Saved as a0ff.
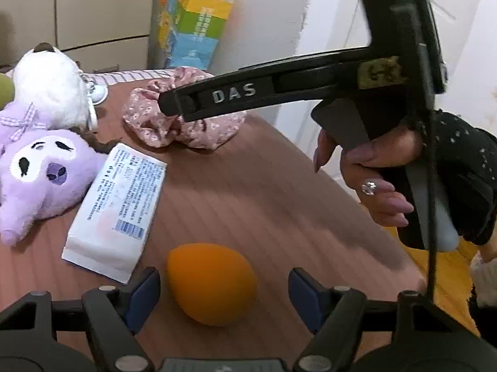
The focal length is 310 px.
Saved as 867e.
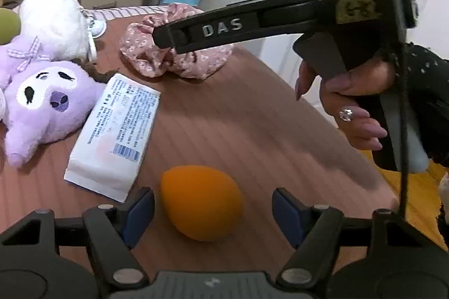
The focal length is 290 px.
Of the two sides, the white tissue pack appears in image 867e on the left.
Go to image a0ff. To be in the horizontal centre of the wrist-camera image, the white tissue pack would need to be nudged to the right.
